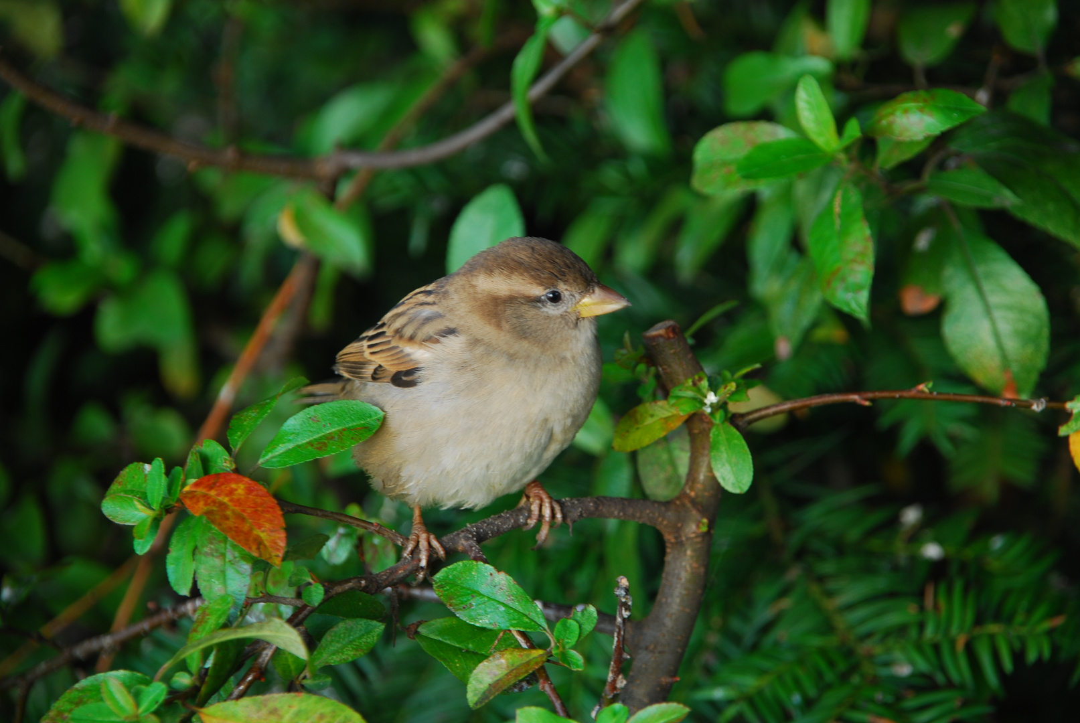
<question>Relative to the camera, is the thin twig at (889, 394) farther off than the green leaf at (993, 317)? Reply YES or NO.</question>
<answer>NO</answer>
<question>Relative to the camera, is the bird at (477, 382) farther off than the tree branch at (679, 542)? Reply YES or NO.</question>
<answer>YES</answer>
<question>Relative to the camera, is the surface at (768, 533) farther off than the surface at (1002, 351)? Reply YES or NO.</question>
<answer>YES</answer>
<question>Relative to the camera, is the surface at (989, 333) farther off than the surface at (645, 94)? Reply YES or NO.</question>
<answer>NO</answer>
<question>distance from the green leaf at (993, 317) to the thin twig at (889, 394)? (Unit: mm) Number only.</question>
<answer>103</answer>
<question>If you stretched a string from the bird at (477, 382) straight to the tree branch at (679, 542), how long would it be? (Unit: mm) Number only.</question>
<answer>100</answer>
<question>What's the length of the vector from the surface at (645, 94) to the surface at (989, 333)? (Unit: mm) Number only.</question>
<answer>197</answer>
